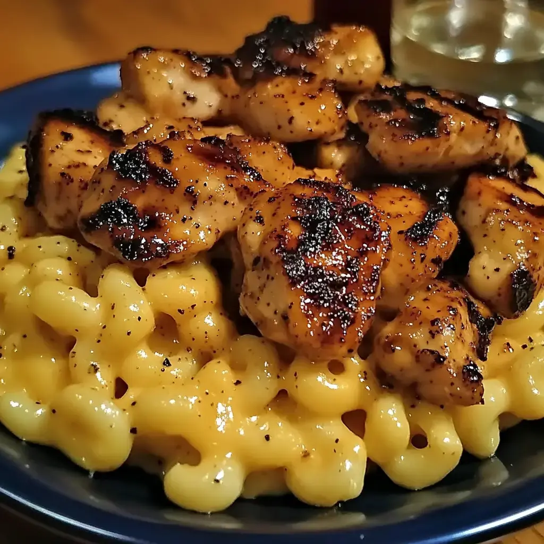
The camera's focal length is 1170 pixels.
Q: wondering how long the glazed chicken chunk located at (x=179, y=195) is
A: 6 cm
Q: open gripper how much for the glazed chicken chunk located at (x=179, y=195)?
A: 3 cm
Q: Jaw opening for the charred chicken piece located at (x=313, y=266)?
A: 3 cm
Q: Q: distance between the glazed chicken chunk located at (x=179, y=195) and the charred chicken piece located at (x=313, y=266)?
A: 4 cm
